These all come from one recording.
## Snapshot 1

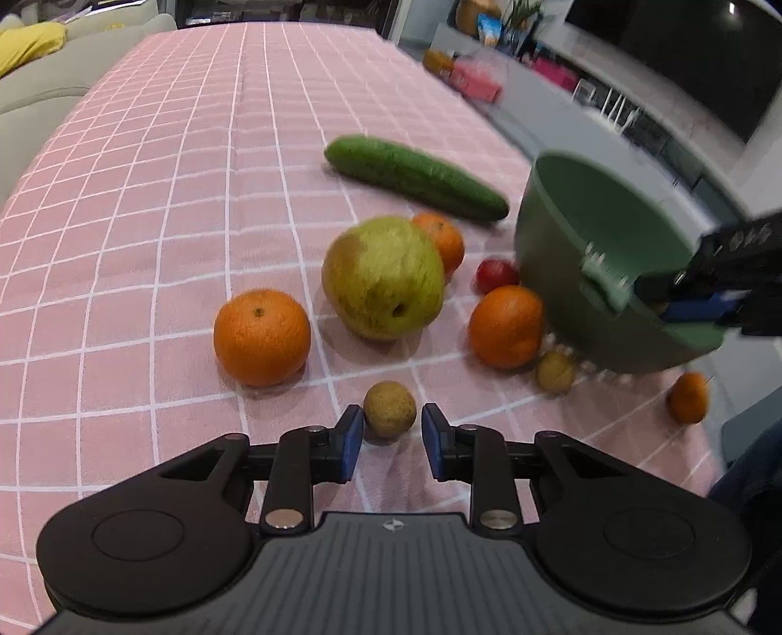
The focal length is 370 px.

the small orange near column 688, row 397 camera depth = 23 centimeters
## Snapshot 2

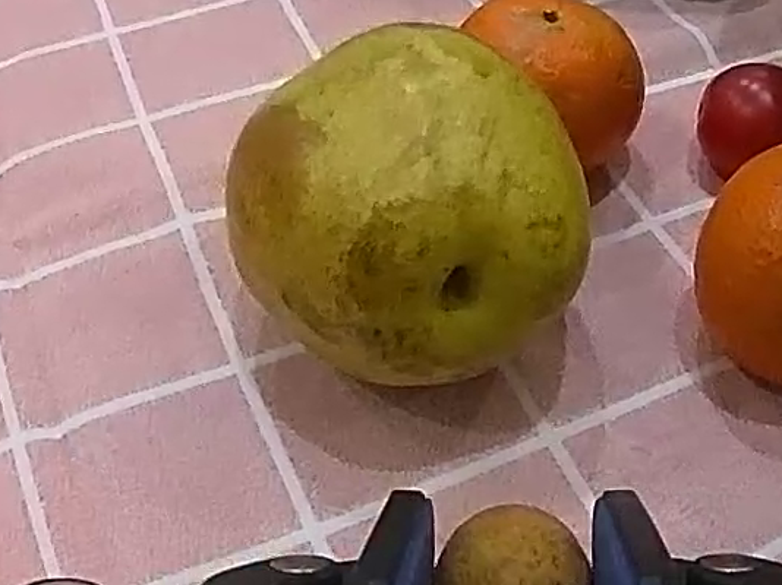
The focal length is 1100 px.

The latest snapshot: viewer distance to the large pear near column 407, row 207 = 16 centimeters
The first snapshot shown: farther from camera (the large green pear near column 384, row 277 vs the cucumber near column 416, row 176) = The cucumber
